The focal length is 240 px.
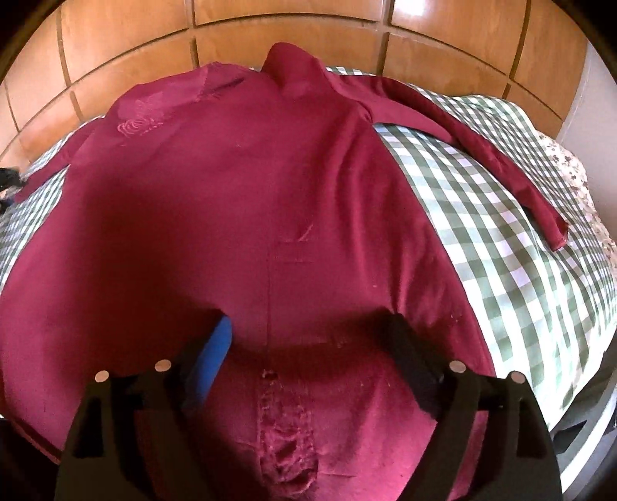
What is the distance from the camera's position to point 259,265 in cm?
12.8

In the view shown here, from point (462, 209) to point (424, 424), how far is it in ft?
0.596

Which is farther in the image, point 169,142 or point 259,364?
point 169,142

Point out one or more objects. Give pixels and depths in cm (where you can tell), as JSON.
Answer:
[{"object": "green-and-white checked bed cover", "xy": [481, 239], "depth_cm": 16.9}, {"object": "wooden panelled headboard", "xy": [289, 23]}]

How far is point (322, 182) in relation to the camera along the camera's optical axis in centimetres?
16.2

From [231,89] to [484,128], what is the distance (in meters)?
0.444

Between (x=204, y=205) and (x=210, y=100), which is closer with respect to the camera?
(x=204, y=205)

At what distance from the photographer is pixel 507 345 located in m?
0.114

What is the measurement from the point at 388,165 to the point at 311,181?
7.2 centimetres

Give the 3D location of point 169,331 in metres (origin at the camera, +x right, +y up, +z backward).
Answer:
(-0.073, -0.038, -0.105)

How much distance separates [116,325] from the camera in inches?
3.99

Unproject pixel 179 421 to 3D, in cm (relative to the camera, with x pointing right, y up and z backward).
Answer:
(-3.6, -4.5, -4.7)

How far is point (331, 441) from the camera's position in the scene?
85mm

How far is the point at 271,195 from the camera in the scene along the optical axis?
156mm

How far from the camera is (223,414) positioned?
0.089 meters

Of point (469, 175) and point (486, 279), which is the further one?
point (469, 175)

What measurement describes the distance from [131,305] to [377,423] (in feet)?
0.476

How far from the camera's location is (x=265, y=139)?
0.620ft
